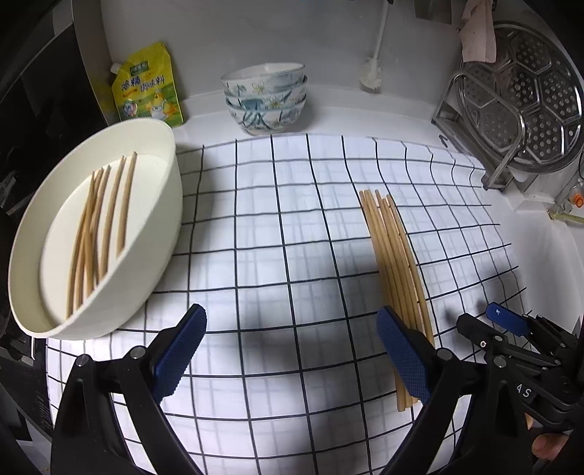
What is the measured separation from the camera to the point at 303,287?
0.20 metres

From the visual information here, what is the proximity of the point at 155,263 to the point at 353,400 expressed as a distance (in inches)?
7.85

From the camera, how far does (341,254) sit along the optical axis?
0.21m

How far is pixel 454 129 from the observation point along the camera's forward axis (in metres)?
0.35

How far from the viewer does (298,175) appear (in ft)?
0.85

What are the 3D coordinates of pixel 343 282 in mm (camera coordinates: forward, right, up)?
(200, 47, -34)

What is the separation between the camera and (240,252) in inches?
8.24

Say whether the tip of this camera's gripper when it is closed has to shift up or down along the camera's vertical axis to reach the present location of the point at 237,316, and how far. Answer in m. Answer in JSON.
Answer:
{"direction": "down", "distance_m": 0.026}

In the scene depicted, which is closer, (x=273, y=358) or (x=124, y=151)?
(x=273, y=358)

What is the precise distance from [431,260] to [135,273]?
0.28 metres

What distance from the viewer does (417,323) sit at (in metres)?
0.18

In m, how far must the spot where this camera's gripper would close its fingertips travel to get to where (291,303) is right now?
0.06

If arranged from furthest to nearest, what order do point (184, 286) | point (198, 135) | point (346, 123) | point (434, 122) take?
point (434, 122), point (346, 123), point (198, 135), point (184, 286)

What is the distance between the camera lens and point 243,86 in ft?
0.70

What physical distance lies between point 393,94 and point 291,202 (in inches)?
13.95

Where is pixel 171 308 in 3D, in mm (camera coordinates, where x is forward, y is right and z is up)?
(179, -111, -58)

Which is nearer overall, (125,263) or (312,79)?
(125,263)

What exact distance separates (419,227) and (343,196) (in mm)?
99

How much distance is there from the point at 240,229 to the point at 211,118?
256 mm

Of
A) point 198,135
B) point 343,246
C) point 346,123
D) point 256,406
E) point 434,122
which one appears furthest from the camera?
point 434,122

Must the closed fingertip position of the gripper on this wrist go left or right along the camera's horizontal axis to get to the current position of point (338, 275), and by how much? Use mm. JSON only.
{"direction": "right", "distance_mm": 44}

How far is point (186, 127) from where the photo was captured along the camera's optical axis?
32.7cm

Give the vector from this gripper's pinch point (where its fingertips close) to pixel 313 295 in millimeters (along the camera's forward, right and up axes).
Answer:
(62, 19, -10)

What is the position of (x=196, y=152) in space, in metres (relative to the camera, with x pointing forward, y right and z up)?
(0.265, -0.128, 0.125)

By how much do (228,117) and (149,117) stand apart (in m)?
0.15

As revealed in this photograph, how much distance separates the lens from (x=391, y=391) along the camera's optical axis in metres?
0.15

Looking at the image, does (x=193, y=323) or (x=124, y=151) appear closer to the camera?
(x=193, y=323)
